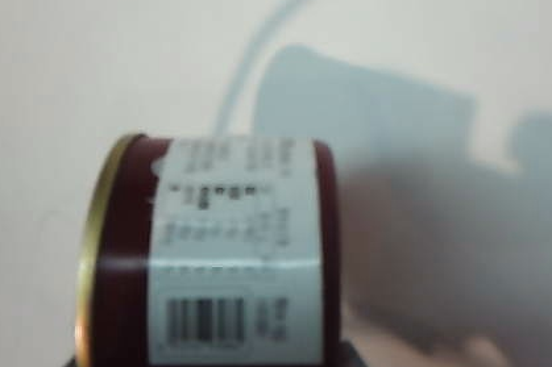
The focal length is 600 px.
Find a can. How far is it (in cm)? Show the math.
Location: (207, 326)
Edge pixels: (78, 286), (339, 286)
Size in pixels = 339 - 78 = 261 px
Real size ≈ 3.7 cm
Distance from the camera = focal length × real size / size in pixels = 600 × 3.7 / 261 = 8.5 cm
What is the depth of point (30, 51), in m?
0.24
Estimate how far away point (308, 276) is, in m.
0.08
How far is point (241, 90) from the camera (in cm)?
16.1
